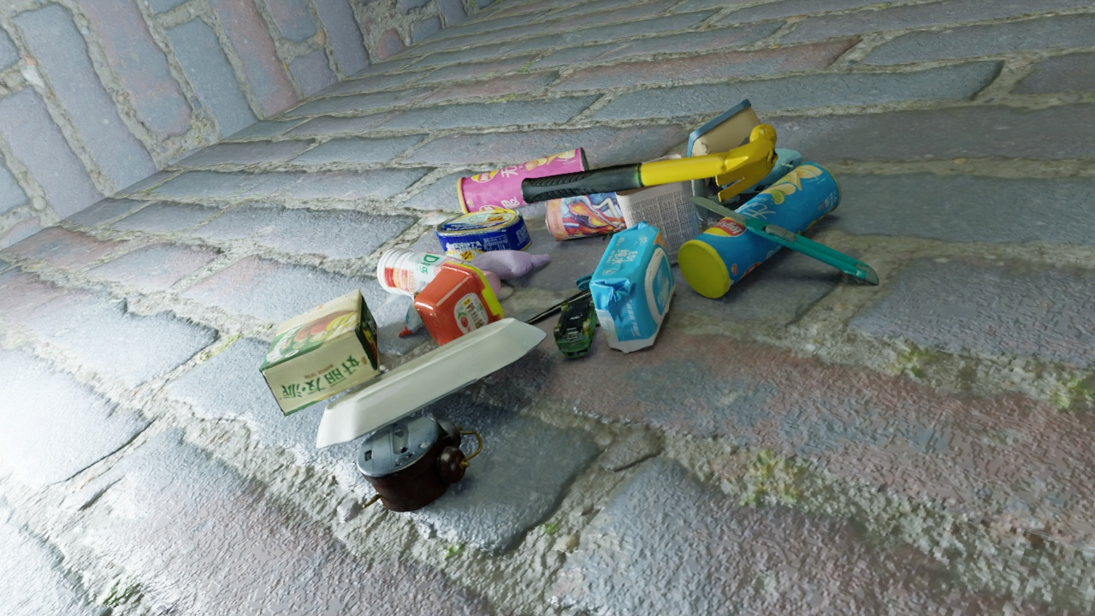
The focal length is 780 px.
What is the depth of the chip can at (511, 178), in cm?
127.4
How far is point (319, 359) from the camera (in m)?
0.918
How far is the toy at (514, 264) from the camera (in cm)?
107.9
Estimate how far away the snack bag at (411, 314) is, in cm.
100.3
